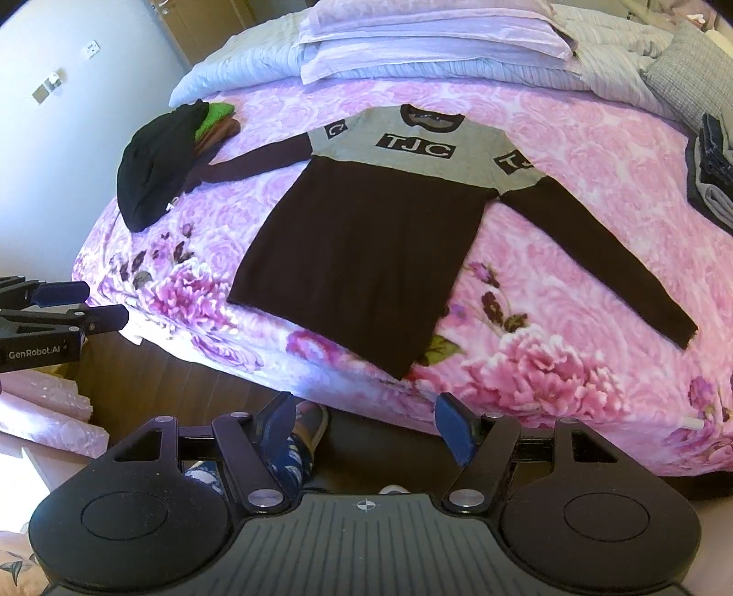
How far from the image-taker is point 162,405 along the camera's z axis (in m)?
1.15

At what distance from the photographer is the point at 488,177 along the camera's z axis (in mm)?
559

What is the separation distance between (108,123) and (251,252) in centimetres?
178.7

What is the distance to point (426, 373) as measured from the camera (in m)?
0.45

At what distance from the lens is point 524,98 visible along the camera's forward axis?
65.4cm

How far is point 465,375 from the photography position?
1.416 feet

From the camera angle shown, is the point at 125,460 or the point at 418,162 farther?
the point at 418,162

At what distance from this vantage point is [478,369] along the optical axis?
0.43 metres

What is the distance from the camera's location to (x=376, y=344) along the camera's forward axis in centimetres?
46.8

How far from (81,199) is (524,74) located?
2095 millimetres

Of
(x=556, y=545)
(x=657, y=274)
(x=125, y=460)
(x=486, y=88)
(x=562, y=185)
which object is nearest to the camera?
(x=556, y=545)

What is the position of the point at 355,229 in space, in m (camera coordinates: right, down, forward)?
(-0.015, -0.146, 0.557)

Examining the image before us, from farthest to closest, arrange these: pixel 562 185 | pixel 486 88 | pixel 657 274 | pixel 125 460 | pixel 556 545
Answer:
pixel 486 88
pixel 562 185
pixel 657 274
pixel 125 460
pixel 556 545

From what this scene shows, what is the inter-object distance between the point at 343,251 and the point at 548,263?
325 millimetres

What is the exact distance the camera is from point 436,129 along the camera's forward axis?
64.6 cm

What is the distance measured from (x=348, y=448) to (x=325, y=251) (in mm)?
616

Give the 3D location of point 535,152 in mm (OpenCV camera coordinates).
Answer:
(349, -337, 578)

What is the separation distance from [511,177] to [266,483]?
2.089 feet

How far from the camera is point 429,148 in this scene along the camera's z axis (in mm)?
622

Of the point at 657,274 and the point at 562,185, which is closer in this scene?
the point at 657,274

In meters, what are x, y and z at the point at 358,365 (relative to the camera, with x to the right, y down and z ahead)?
(-0.008, 0.066, 0.472)

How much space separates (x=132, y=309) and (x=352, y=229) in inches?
20.57
